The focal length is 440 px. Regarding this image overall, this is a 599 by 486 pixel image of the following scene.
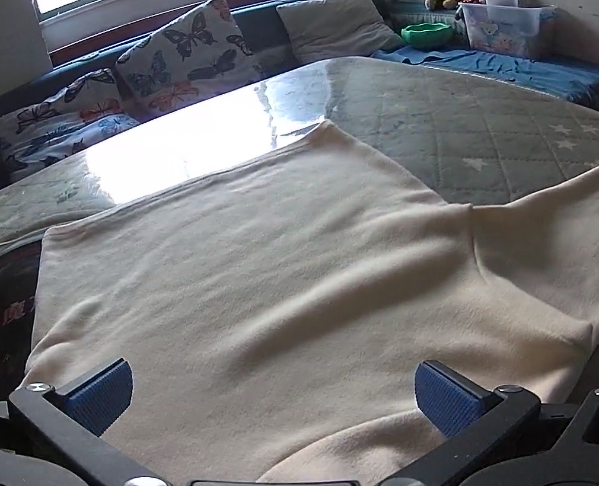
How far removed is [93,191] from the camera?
0.422 metres

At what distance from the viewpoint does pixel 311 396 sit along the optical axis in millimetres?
175

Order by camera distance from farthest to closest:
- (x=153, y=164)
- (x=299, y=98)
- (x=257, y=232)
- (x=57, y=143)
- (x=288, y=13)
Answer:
(x=288, y=13), (x=57, y=143), (x=299, y=98), (x=153, y=164), (x=257, y=232)

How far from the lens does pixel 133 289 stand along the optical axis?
0.870 feet

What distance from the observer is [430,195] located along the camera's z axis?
0.288m

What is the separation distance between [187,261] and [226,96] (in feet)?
1.388

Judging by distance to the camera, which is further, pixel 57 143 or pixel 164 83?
pixel 164 83

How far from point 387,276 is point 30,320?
0.236 meters

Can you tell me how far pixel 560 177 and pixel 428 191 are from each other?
4.39 inches

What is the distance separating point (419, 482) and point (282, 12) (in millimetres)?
2379

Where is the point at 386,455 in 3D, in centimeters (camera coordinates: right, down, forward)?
(3.2, 7.6, 14.3)

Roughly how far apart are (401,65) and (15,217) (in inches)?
22.46

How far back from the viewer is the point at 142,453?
0.526 ft

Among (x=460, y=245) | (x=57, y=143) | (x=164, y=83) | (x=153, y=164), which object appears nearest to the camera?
(x=460, y=245)

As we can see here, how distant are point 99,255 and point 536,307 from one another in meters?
0.291

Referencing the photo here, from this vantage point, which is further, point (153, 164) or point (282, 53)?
point (282, 53)

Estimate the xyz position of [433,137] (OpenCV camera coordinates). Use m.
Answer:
(0.122, -0.096, 0.380)

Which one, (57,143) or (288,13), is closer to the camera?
(57,143)

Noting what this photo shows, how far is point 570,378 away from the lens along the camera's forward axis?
0.482 feet

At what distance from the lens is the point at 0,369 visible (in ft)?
0.729

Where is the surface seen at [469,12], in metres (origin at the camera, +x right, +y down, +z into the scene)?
(0.835, -1.118, 1.808)

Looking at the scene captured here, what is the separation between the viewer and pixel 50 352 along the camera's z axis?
0.714 feet

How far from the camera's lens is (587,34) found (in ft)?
5.077
